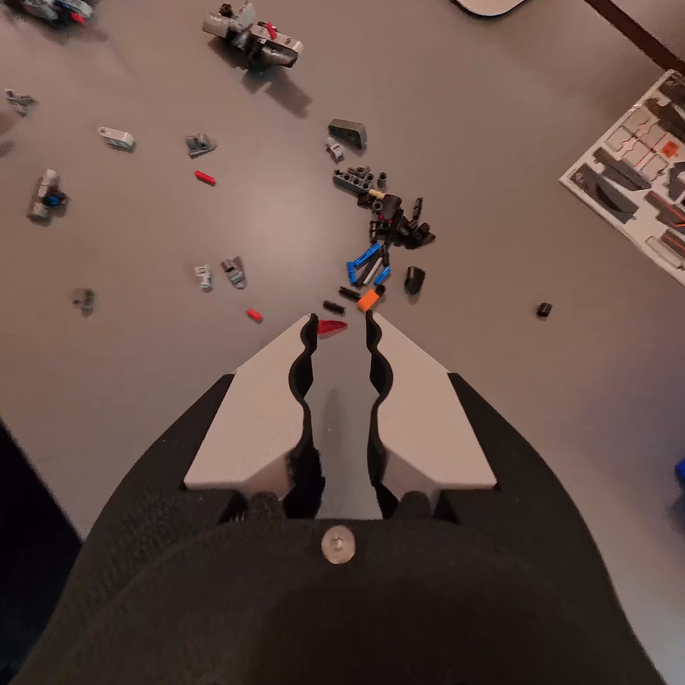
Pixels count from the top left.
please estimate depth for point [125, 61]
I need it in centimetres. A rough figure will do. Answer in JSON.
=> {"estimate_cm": 24}
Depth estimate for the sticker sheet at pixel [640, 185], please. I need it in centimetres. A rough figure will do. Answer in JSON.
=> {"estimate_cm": 24}
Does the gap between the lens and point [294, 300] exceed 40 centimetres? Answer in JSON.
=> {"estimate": false}
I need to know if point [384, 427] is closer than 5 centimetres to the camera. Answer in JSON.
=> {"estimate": false}
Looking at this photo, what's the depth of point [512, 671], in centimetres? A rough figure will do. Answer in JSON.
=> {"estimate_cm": 4}
